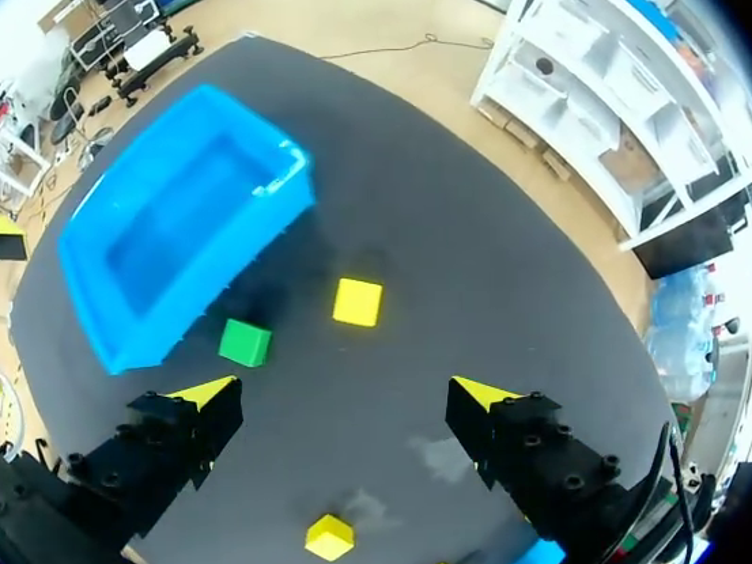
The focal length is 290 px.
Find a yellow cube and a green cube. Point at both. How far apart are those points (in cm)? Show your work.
Yellow cube: at (356, 302), depth ≈ 20.5 cm
Green cube: at (246, 344), depth ≈ 20.2 cm
Offset across the image ≈ 8.9 cm
Depth offset = 20.5 − 20.2 = 0.3 cm
Total distance = √(offset across the image² + depth offset²) = √(8.9² + 0.3²) = 8.9 cm
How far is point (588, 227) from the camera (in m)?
1.03
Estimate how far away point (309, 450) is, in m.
0.21
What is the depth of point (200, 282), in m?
0.19
